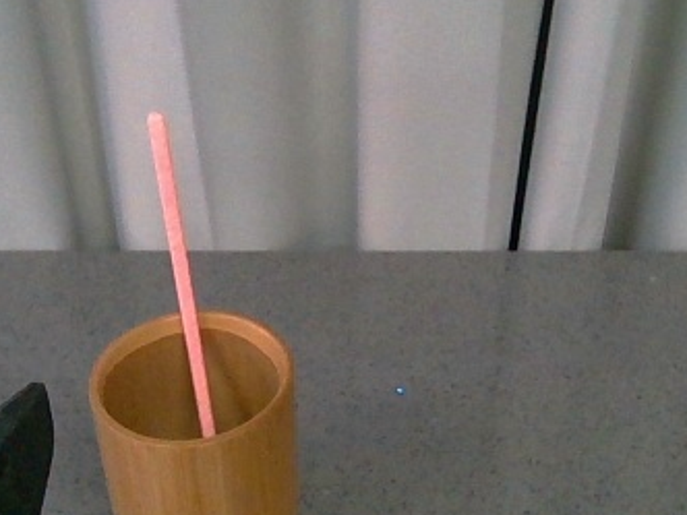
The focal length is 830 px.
In a straight line, how far is the pink stick @ (162, 149) from the fingertips? Reply in plain English.
Answer: My estimate: 264 millimeters.
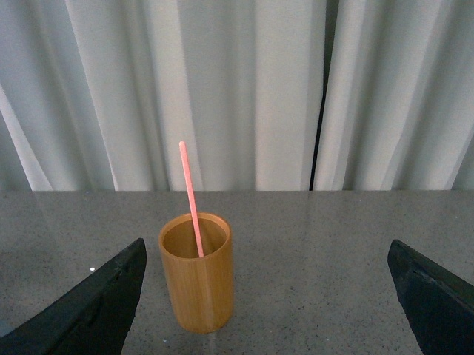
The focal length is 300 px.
In a straight line, how far is the pink stick @ (183, 149) from the fingertips? Reply in plain English.
Answer: My estimate: 266 millimeters.
